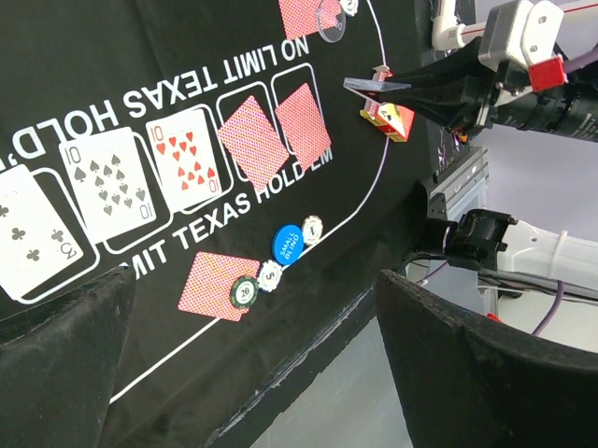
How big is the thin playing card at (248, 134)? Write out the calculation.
Real span ~ 8.5 cm
Endpoints: (234, 113), (274, 174)
Span in the image = sqrt((274 - 234)**2 + (174 - 113)**2) = 73 px
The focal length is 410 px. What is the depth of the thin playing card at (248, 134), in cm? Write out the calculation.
Depth = focal length * real span / span in the image = 410 * 8.5 / 73 = 47.7 cm
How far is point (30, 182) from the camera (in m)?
0.308
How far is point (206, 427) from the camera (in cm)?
46.2
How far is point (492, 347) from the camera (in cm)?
7.7
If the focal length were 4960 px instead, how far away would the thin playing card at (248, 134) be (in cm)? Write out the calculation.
Depth = focal length * real span / span in the image = 4960 * 8.5 / 73 = 577.5 cm
